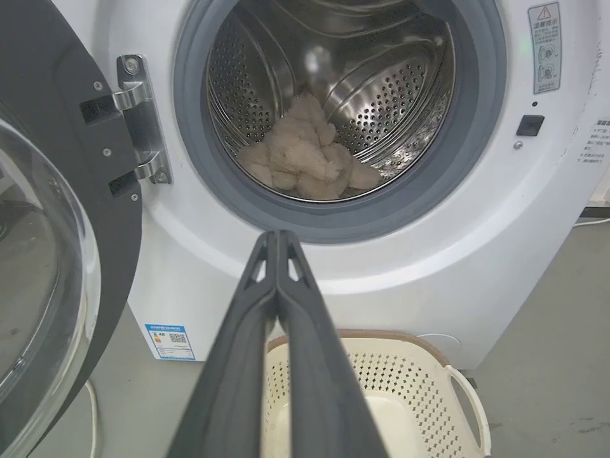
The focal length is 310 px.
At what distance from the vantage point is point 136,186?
0.315 m

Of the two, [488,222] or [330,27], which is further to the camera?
[330,27]

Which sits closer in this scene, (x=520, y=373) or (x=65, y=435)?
(x=65, y=435)

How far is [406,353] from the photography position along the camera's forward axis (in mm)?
511

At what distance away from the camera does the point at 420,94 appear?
685mm

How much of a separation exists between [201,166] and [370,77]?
47.0 centimetres

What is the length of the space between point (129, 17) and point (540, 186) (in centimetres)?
46.0

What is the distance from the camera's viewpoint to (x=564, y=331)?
0.698 meters

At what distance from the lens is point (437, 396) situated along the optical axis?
0.479 meters

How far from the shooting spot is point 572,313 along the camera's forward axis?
0.735 m

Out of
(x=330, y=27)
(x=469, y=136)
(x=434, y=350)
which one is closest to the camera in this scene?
(x=469, y=136)

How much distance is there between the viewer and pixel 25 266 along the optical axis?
244 millimetres

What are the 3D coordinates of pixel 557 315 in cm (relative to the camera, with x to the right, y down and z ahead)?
(58.0, 19.8, 73.0)

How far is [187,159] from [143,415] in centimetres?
46.9

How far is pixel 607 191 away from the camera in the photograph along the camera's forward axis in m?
0.995

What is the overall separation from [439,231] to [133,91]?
0.391 metres

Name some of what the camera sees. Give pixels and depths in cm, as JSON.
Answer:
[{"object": "drum", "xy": [392, 96], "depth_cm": 68.4}]

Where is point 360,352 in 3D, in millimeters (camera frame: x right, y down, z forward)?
(89, 202, 520)
